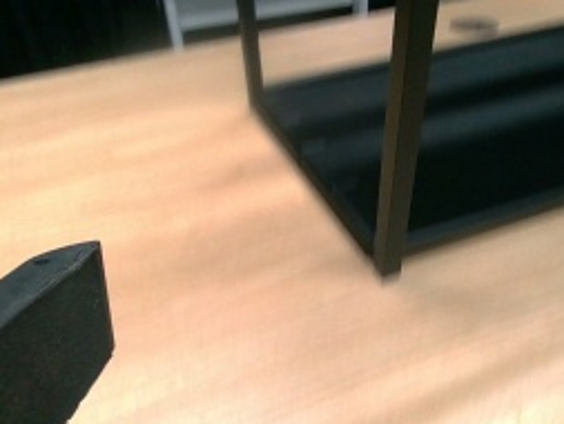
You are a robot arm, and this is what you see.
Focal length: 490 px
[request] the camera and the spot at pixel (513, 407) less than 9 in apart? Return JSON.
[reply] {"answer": true}
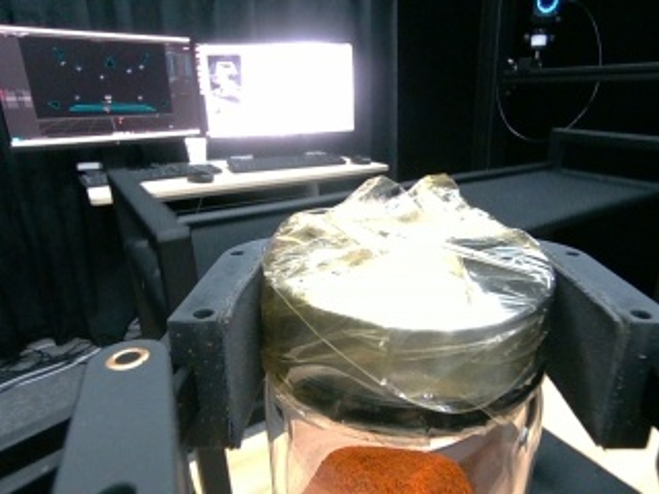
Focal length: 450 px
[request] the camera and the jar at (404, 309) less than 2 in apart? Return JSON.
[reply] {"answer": false}
